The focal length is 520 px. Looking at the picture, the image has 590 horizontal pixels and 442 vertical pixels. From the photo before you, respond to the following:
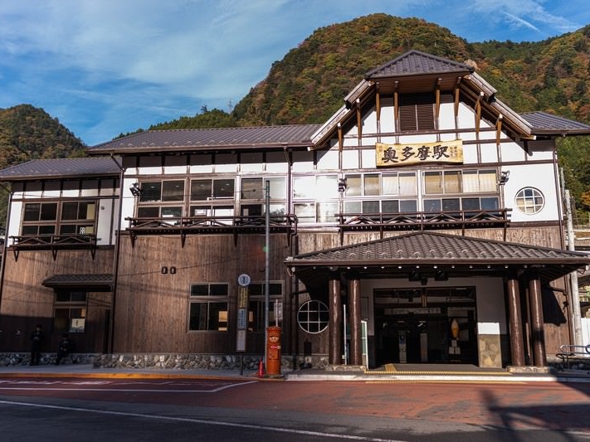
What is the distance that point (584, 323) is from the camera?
23089 mm

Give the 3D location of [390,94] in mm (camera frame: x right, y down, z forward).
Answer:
(3808, -5067, 20719)

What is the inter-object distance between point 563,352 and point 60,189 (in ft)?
70.8

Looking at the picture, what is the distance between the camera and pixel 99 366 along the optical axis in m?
19.9

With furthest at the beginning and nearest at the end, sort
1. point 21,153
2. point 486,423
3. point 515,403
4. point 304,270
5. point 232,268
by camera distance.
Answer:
point 21,153
point 232,268
point 304,270
point 515,403
point 486,423

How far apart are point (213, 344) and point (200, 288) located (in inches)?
88.3

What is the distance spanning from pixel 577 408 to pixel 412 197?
11415 millimetres

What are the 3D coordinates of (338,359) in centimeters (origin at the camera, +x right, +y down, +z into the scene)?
(134, 432, 1618)

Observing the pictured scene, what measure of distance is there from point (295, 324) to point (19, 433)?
1233 centimetres

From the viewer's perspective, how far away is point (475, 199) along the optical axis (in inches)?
775

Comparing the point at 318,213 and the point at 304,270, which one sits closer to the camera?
the point at 304,270

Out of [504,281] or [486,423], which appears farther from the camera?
[504,281]

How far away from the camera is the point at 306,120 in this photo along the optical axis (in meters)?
61.7

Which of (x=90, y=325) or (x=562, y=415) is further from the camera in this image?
(x=90, y=325)

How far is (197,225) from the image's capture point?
806 inches

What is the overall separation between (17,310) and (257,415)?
58.0 feet

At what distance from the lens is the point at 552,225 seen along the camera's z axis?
1896 centimetres

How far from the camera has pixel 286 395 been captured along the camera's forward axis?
11.6 metres

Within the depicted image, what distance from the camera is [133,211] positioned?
21.6 m

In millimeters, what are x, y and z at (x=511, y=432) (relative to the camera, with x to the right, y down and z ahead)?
(3113, 3041, 7456)

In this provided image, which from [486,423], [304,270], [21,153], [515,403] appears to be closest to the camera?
[486,423]

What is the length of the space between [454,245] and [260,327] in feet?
25.5

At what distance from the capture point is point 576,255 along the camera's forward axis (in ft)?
49.3
